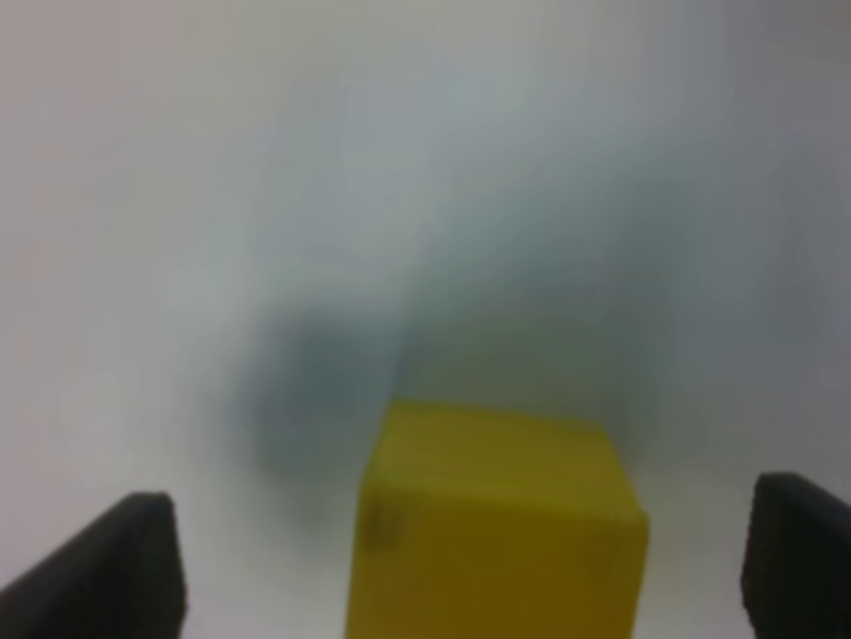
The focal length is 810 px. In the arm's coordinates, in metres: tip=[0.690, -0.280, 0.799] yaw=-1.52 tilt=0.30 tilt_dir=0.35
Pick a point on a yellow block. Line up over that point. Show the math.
Yellow block: at (503, 522)
Where the gripper would land: (445, 522)
Offset right in the image ≈ 0.008 m
Offset up in the image ≈ 0.003 m
Image right, in the arm's axes = (cos(yaw), sin(yaw)) = (cos(-1.52), sin(-1.52)) = (0.051, -0.999)
Image up, in the arm's axes = (-sin(yaw), cos(yaw)) = (0.999, 0.051)
Move = offset right × image right + offset up × image up = 0.008 × (0.051, -0.999) + 0.003 × (0.999, 0.051) = (0.003, -0.008) m
New position = tip + move = (0.690, -0.280) + (0.003, -0.008) = (0.693, -0.288) m
Distance to move = √(0.003² + (-0.008)²) = 0.009 m
Lined up to begin with (within 0.02 m)? 0.009 < 0.02, so yes
